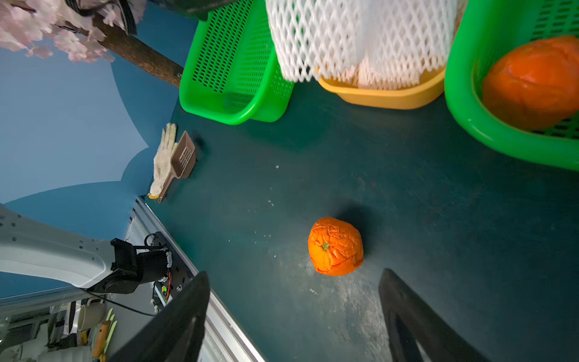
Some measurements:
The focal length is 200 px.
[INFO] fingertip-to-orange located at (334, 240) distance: 5.3 inches
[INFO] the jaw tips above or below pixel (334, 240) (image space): below
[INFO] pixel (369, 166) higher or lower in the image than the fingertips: higher
